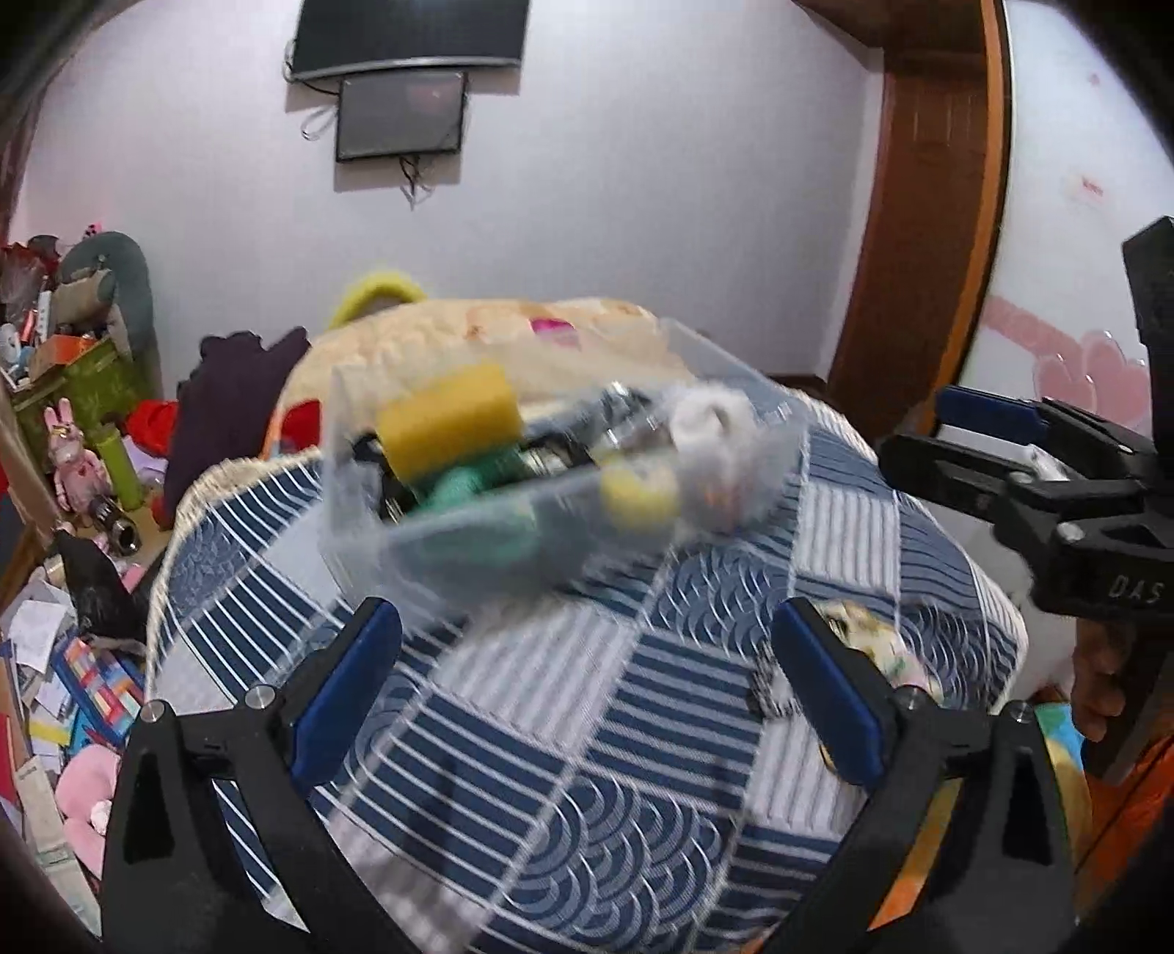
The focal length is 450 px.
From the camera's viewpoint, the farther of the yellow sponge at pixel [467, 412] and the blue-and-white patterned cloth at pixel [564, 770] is the yellow sponge.
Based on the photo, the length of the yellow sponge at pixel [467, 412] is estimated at 6.3 centimeters.
